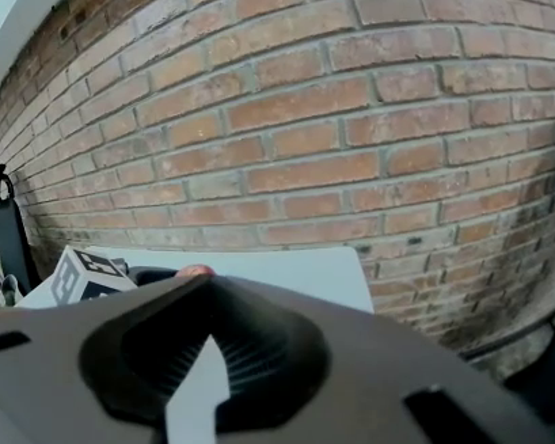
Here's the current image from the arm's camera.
### what depth is pixel (x=270, y=169) at
Roughly is fine. Answer in a sentence.
I'd estimate 34 cm.

### What is the distance between the camera and pixel (x=362, y=292)? Roughly is fine. Tell me briefly.
32 cm from the camera.

### Estimate the distance between the camera and pixel (x=105, y=52). Roughly is fine. Tell me briefly.
Looks like 22 cm.

### If I'm looking through this camera, how far away is pixel (x=235, y=179)? Roughly is fine. Tell me briefly.
Approximately 36 cm.

### How much distance separates the camera from pixel (x=323, y=135)? Roughly is fine. Tell me briefly.
31 cm, roughly.

### Give me the depth of pixel (x=346, y=169). Roughly is fine. Tell me briefly.
33 cm.

### What is the distance between the camera and pixel (x=315, y=198)? Roughly is fine. Answer in a sentence.
Pixel (x=315, y=198) sits about 36 cm away.

